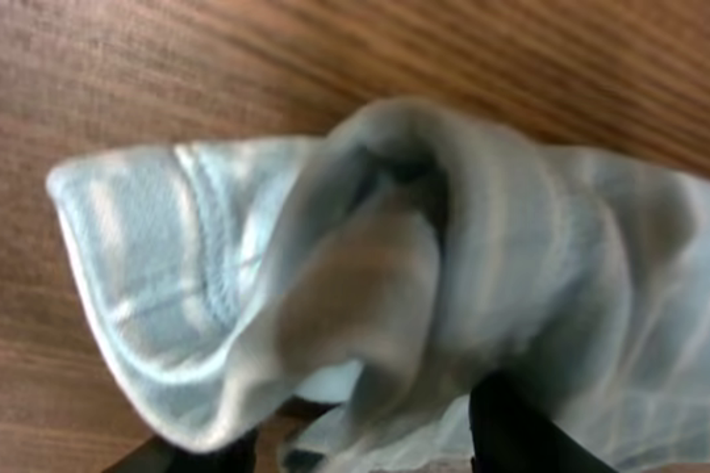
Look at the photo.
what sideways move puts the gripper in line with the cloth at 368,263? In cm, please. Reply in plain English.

0.1 centimetres to the right to line up with the cloth at 368,263.

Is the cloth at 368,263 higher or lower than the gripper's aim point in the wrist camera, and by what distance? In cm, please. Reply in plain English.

Target offset 3.7 centimetres up.

